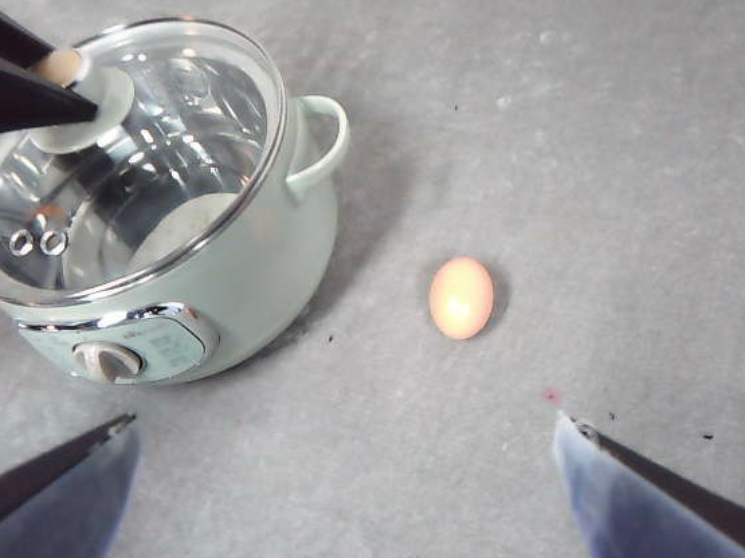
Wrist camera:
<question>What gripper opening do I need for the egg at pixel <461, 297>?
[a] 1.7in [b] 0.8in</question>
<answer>[a] 1.7in</answer>
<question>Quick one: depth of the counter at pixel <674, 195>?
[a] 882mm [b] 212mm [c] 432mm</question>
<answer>[c] 432mm</answer>
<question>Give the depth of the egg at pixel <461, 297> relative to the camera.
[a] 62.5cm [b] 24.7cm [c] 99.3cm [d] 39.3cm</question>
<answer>[d] 39.3cm</answer>
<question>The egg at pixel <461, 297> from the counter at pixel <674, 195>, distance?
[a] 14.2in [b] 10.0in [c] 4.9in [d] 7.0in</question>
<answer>[d] 7.0in</answer>
